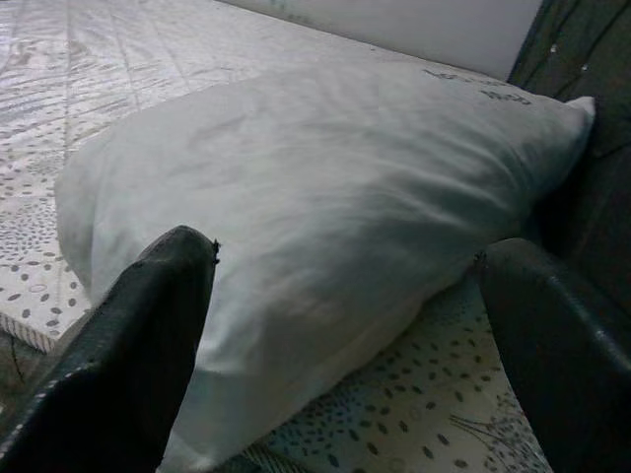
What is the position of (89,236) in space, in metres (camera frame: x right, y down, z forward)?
(-0.162, 0.001, 0.291)

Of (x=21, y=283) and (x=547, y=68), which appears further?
(x=547, y=68)

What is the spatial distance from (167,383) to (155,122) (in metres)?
0.269

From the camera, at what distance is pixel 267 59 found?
0.970 m

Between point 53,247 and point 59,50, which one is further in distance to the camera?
point 59,50

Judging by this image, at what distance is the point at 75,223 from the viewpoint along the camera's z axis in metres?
0.300

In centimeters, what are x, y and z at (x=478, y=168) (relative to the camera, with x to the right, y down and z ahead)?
(13.1, -5.3, 32.5)

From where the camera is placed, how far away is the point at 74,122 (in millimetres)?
551

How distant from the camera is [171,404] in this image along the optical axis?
0.245 feet

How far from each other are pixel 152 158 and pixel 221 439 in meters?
0.178

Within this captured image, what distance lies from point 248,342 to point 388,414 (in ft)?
0.522

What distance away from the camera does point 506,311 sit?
0.294 ft

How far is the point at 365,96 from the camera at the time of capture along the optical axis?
334 mm

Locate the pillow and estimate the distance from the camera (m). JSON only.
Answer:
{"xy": [325, 227], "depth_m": 0.214}

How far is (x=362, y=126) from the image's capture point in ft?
0.972

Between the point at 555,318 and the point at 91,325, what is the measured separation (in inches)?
3.04

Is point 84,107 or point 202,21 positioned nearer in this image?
point 84,107

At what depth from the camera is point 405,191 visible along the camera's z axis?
10.04 inches
